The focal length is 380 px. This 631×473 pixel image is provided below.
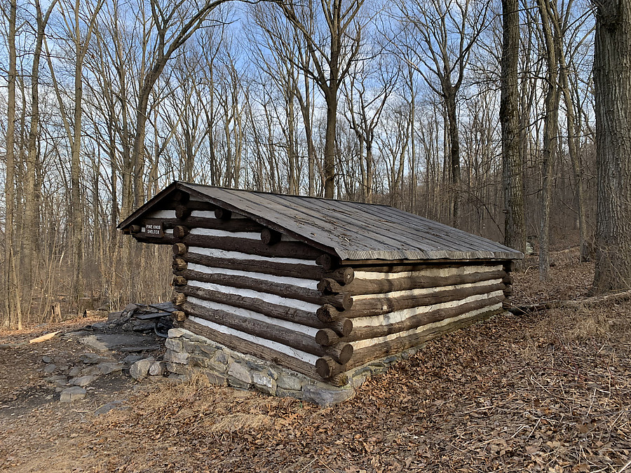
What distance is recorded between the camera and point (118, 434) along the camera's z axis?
547 cm

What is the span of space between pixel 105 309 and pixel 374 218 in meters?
11.6

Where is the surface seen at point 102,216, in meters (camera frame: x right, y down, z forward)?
(-12.31, -1.17, 22.17)

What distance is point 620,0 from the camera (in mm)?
7207

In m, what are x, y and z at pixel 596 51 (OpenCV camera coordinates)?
(5.62, -3.70, 7.69)

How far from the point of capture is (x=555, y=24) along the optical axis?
13539 mm

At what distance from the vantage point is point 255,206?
20.5 ft

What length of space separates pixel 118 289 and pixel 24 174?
5108 mm

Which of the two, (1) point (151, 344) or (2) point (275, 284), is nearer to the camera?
(2) point (275, 284)

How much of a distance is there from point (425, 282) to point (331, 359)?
251 centimetres

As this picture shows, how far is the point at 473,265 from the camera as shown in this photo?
27.1 feet

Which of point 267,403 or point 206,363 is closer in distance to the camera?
point 267,403

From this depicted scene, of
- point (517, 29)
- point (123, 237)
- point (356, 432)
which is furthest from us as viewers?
point (123, 237)

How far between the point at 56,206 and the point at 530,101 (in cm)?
2204

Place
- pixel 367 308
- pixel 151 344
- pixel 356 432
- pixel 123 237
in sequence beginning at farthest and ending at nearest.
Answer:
pixel 123 237 → pixel 151 344 → pixel 367 308 → pixel 356 432

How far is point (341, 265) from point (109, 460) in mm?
3793

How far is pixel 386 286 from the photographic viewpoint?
603 centimetres

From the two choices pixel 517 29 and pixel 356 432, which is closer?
pixel 356 432

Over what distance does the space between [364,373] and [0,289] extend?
1231 cm

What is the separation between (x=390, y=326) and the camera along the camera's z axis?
6.16 metres

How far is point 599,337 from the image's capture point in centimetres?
573

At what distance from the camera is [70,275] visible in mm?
15797

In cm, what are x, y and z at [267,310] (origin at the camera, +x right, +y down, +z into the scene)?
(-78, 120, 624)
